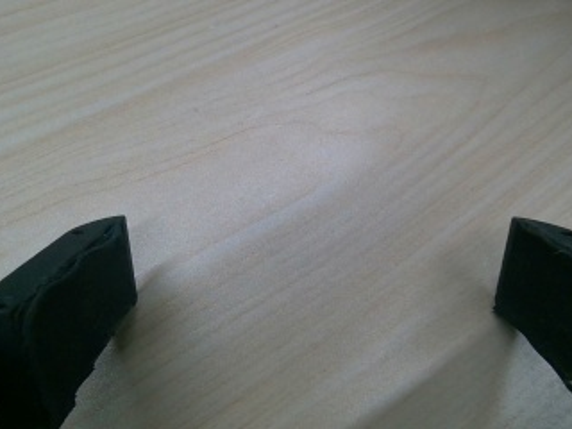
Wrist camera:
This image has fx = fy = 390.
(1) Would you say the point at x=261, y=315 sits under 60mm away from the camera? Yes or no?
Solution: no
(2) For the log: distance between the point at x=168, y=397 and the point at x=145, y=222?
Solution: approx. 46mm
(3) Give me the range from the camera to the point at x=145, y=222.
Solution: approx. 107mm
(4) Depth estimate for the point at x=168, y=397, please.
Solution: approx. 87mm
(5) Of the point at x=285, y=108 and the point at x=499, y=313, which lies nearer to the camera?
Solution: the point at x=499, y=313
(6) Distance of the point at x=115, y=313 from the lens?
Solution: approx. 80mm
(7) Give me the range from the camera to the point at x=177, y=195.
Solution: approx. 111mm
